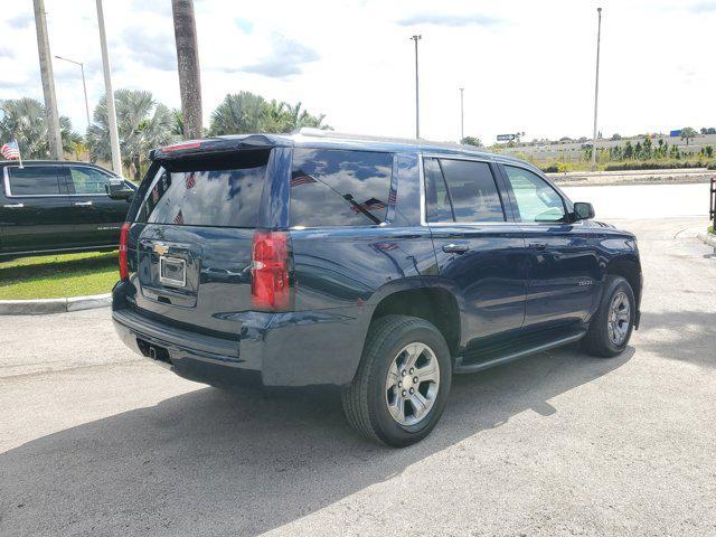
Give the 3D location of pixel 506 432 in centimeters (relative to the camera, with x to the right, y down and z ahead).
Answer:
(97, 107, 402)

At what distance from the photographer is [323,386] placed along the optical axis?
341 centimetres

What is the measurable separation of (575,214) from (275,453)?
10.4 ft

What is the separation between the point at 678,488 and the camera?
10.8 ft

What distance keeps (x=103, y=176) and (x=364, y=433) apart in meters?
8.62

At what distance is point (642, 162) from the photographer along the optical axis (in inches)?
2168

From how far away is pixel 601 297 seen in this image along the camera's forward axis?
213 inches

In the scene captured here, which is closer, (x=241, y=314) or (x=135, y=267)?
(x=241, y=314)

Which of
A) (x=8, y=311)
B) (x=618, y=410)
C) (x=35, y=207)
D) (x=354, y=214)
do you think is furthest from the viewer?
(x=35, y=207)

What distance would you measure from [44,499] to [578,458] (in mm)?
2986

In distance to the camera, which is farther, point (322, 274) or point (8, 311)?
point (8, 311)

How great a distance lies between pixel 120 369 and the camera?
5.46 metres

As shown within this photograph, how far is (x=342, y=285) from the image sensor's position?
338 cm

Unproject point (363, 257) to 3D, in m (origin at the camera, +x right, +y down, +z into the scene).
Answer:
(0.03, -0.06, 3.47)

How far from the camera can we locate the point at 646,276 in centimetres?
961

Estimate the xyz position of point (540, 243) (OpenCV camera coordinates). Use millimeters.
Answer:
(1405, -193, 4707)

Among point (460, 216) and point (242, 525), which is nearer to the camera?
point (242, 525)

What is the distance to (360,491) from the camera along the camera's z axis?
3283mm

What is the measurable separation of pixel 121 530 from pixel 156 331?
1.19 metres

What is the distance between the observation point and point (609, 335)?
5539 mm

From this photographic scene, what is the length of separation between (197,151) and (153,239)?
2.06 feet

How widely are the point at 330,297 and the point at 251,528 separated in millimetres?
1217

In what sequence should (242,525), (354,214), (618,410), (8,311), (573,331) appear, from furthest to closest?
(8,311), (573,331), (618,410), (354,214), (242,525)
